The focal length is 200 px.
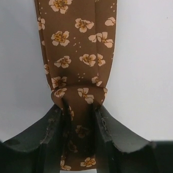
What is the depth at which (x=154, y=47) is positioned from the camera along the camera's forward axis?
0.445 ft

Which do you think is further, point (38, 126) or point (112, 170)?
point (38, 126)

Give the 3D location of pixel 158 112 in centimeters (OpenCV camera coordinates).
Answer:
(5.9, 2.2, 16.5)

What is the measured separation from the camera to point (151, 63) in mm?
142

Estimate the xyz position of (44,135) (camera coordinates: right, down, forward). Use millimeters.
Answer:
(-18, 21, 83)

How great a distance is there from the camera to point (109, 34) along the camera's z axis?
0.12 m

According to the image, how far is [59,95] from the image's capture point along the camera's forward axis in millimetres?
114

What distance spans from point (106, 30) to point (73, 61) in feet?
0.09

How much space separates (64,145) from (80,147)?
0.01m

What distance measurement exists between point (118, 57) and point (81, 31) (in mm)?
37

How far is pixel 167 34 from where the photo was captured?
131 mm

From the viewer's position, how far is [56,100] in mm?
117

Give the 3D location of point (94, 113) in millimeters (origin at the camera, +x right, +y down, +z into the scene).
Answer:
(5, 16, 119)

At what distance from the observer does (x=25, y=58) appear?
0.434 ft

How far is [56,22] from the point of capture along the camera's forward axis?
109 millimetres

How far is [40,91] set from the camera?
0.15m

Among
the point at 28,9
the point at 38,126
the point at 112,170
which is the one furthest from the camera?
the point at 28,9

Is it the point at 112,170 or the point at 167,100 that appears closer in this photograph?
the point at 112,170

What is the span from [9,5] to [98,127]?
0.286ft

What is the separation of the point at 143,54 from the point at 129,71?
15mm

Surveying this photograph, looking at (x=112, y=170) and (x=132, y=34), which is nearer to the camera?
(x=112, y=170)

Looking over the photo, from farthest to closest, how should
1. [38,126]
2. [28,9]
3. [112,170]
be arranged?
[28,9] > [38,126] > [112,170]
